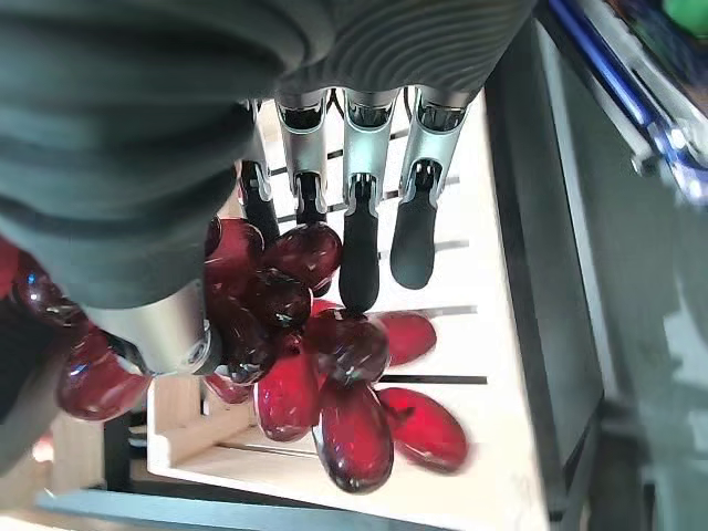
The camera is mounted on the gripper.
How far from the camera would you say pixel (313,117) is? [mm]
~123 mm.
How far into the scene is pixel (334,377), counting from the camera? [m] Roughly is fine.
~0.11 m.
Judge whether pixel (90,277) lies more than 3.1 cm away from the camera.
Yes.
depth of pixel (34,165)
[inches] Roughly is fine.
~2 in.
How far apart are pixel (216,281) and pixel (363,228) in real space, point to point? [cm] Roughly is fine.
~6 cm.
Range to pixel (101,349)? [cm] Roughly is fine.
~11 cm.
